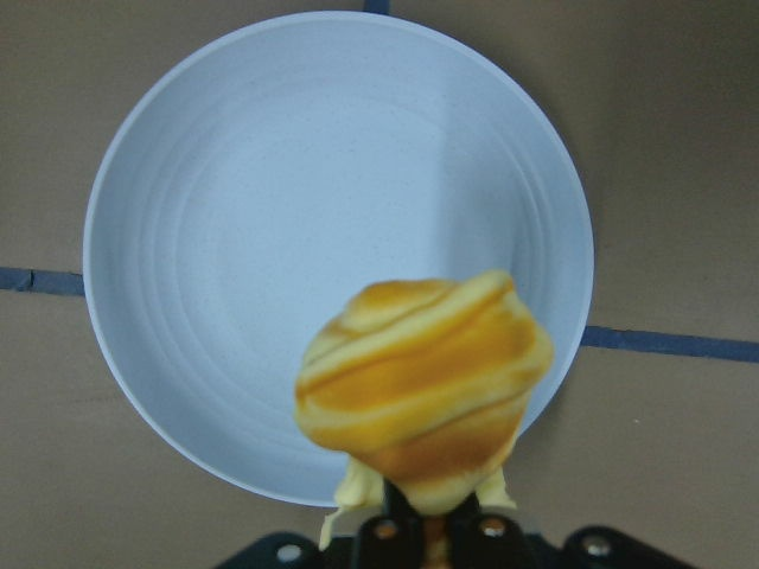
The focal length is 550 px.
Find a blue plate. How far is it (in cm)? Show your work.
Pixel: (298, 237)
Edge pixels: (96, 339), (571, 160)
Size in the image = √((571 - 96)² + (339 - 160)²) = 508 px
Real size ≈ 19.7 cm
Depth = focal length × real size / size in the image = 550 × 19.7 / 508 = 21.3 cm
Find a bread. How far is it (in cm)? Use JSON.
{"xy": [426, 392], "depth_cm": 11.6}
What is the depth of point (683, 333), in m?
0.26
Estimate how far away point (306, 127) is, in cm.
22.2
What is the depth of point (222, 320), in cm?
23.8
